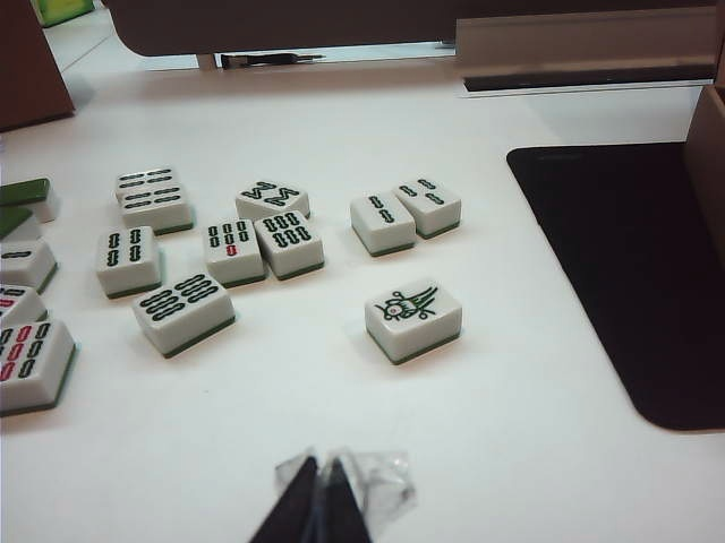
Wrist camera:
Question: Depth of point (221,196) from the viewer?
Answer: It's roughly 413 mm from the lens.

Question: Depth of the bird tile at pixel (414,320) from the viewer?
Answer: It's roughly 260 mm from the lens.

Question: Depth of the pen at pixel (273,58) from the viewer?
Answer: It's roughly 689 mm from the lens.

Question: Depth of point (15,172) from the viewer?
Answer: It's roughly 461 mm from the lens.

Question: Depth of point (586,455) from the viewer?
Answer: It's roughly 223 mm from the lens.

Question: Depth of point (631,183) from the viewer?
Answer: It's roughly 400 mm from the lens.

